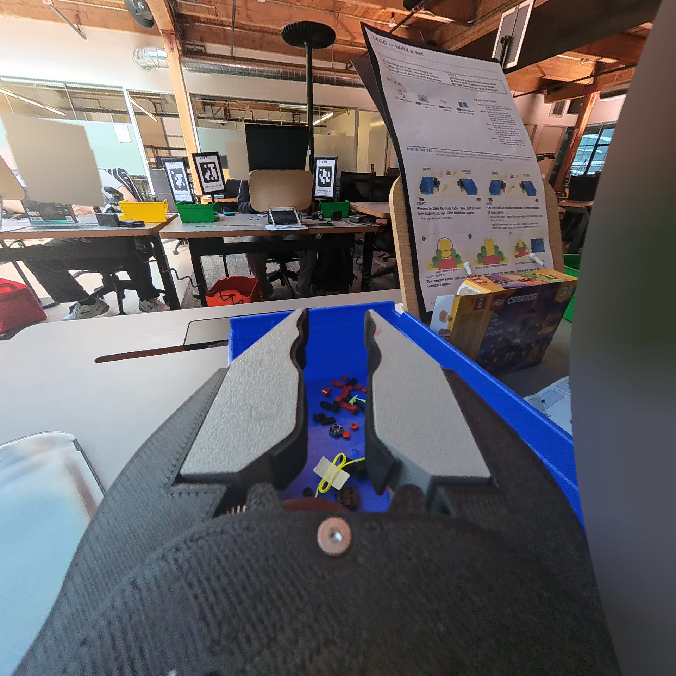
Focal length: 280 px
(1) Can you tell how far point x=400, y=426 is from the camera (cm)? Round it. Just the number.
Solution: 7
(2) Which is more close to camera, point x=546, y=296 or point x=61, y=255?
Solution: point x=546, y=296
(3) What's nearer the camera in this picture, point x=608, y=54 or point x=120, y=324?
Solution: point x=120, y=324
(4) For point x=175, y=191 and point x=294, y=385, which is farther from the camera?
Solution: point x=175, y=191
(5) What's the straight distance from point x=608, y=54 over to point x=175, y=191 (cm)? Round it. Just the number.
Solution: 712
